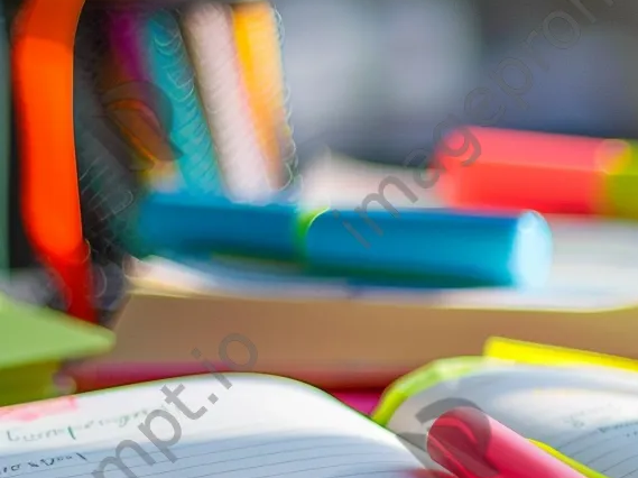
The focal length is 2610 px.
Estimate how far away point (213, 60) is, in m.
0.917
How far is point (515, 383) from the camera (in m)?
0.689
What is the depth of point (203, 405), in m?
0.662
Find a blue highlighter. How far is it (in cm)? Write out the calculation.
Position in the image: (357, 240)
Edge pixels: (140, 223), (551, 255)
Size in the image = √((551 - 140)² + (255 - 223)²) = 412 px
Real size ≈ 12.8 cm
Distance from the camera = focal length × real size / size in the image = 2610 × 12.8 / 412 = 81.1 cm
